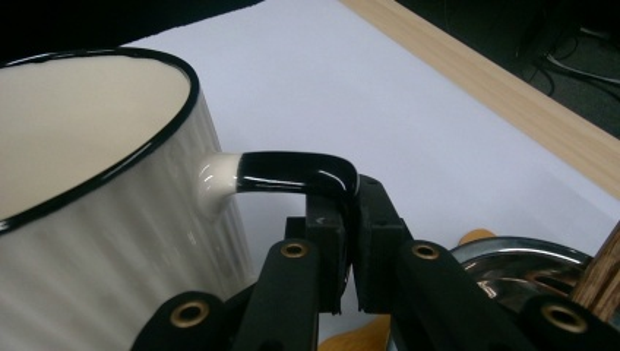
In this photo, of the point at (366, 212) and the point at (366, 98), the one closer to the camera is the point at (366, 212).
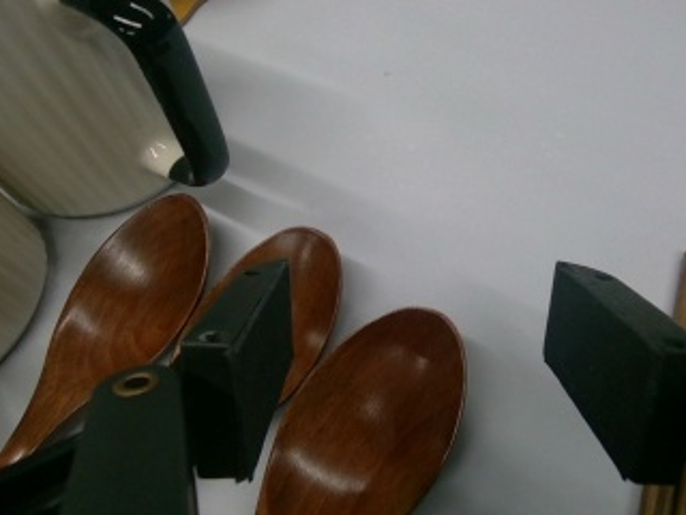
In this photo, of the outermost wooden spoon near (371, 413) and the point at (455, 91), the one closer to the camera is the outermost wooden spoon near (371, 413).
